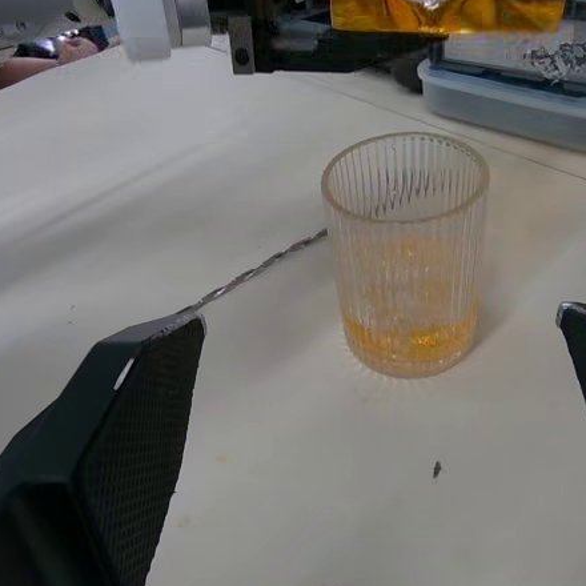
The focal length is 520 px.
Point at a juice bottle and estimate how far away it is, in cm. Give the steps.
Location: (417, 3)
Edges: (332, 3), (564, 3)
Apparent span = 564 - 332 = 232 px
Physical span ≈ 7.7 cm
Distance = focal length · physical span / apparent span = 520 · 7.7 / 232 = 17.3 cm
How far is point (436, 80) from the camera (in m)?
0.408
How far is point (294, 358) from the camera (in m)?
0.267
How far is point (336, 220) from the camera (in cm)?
20.4
